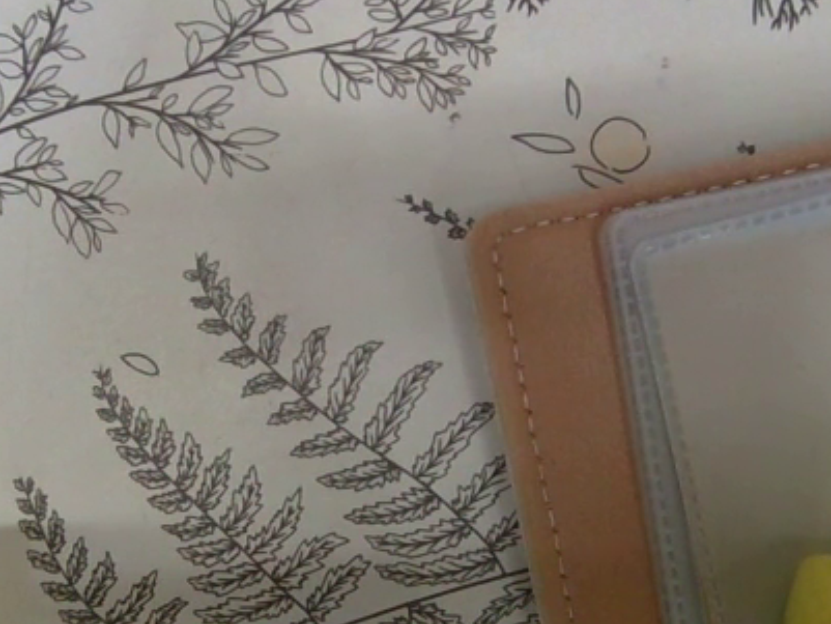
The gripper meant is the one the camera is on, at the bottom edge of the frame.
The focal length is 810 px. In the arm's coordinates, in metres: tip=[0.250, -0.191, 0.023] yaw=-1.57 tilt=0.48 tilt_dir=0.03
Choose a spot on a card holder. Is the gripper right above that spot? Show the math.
Card holder: pixel (560, 521)
Where the gripper would land: (386, 579)
Offset right in the picture ≈ 0.022 m
Offset up in the picture ≈ 0.009 m
Picture right, in the arm's axes = (cos(yaw), sin(yaw)) = (cos(-1.57), sin(-1.57)) = (0.001, -1.000)
Picture up, in the arm's axes = (-sin(yaw), cos(yaw)) = (1.000, 0.001)
Move = offset right · picture right + offset up · picture up = 0.022 · (0.001, -1.000) + 0.009 · (1.000, 0.001) = (0.009, -0.022) m
New position = tip + move = (0.250, -0.191) + (0.009, -0.022) = (0.259, -0.213) m
Distance to move = √(0.009² + (-0.022)²) = 0.024 m
Lined up (within 0.02 m)? 0.024 ≥ 0.02, so no
